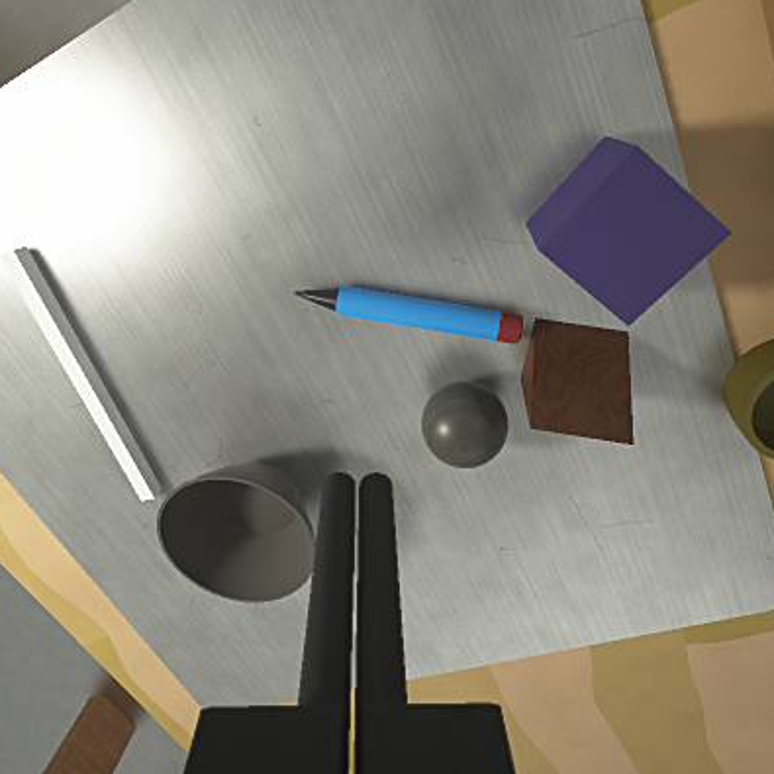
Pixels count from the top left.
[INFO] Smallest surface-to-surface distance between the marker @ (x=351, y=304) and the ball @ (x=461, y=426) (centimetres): 2.1
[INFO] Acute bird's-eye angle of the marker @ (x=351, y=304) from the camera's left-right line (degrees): 7
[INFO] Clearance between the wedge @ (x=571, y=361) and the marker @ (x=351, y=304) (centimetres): 0.6
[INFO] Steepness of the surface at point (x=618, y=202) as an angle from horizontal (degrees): 0
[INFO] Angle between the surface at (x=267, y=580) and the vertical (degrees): 24
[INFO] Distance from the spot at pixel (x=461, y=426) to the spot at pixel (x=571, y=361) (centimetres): 5.6
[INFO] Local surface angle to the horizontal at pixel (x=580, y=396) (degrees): 53
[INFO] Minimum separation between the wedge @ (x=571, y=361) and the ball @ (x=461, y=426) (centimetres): 1.0
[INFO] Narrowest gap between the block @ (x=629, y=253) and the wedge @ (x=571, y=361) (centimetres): 1.8
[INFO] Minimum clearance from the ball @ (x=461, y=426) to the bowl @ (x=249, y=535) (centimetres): 7.0
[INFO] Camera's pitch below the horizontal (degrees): 60
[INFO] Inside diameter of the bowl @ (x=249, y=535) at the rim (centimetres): 7.9
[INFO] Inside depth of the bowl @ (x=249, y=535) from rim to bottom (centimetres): 3.2
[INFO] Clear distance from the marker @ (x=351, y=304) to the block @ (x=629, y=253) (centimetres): 3.0
